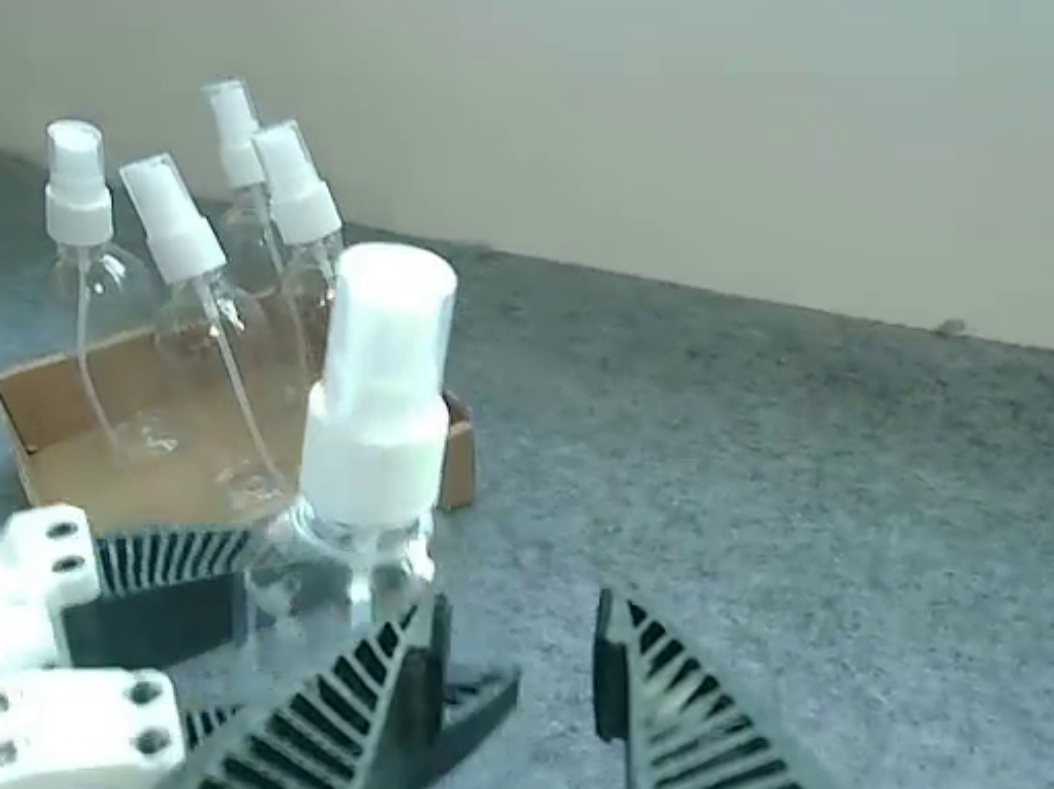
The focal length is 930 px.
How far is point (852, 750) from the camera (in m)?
0.293
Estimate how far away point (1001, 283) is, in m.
0.453
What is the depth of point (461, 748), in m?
0.159
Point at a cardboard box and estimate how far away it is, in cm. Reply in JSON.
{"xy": [60, 455], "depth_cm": 41.4}
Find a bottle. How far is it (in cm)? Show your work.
Position in the image: (112, 294)
Opposite edges: (54, 123), (160, 454)
Span in the image = sqrt((160 - 54)^2 + (454 - 123)^2) = 348 px
Real span: about 14.7 cm
Depth = focal length * real span / span in the image = 930 * 14.7 / 348 = 39.3 cm
